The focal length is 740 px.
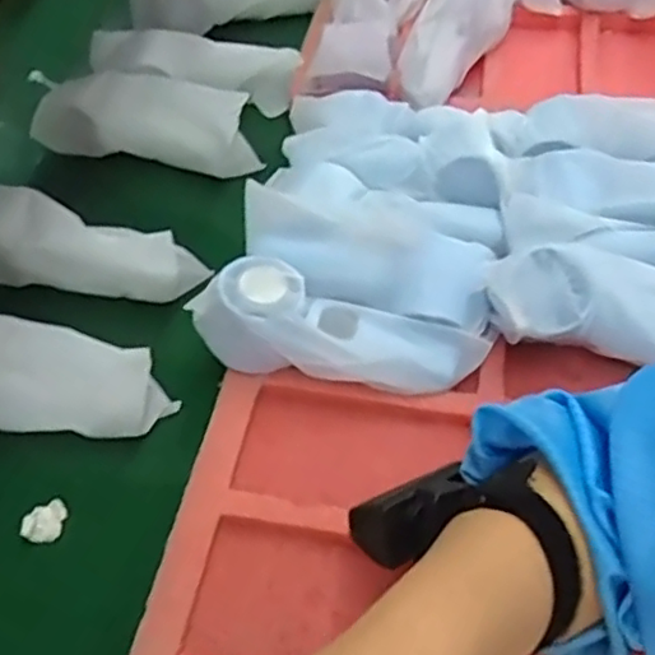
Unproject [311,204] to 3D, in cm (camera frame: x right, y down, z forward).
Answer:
(-1.0, -8.1, 48.6)

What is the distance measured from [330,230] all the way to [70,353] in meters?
0.181

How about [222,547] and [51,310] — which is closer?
[222,547]

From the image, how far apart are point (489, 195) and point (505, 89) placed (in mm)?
188

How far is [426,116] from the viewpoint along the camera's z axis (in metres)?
0.567

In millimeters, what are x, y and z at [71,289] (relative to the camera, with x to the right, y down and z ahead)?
(-188, -28, 545)

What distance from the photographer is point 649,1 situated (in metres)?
0.681

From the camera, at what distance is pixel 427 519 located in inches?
13.72

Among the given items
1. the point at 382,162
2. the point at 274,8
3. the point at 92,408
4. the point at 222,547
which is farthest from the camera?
the point at 274,8

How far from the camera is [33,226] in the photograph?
538 mm

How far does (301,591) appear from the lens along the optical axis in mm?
400

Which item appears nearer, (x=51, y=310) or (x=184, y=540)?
(x=184, y=540)

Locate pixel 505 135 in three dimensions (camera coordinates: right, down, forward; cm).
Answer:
(13.3, -14.3, 55.3)

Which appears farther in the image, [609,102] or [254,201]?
[609,102]

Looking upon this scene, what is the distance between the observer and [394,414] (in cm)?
46.2

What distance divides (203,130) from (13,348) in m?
0.245

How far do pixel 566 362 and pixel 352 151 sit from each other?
21.3cm

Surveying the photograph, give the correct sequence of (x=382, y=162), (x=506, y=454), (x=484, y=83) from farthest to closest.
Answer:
(x=484, y=83), (x=382, y=162), (x=506, y=454)

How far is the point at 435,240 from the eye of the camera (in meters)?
0.469

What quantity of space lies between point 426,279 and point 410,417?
0.086 m

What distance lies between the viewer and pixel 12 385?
458 mm

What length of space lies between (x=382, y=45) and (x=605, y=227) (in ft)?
0.802

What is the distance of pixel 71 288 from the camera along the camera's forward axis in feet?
1.787
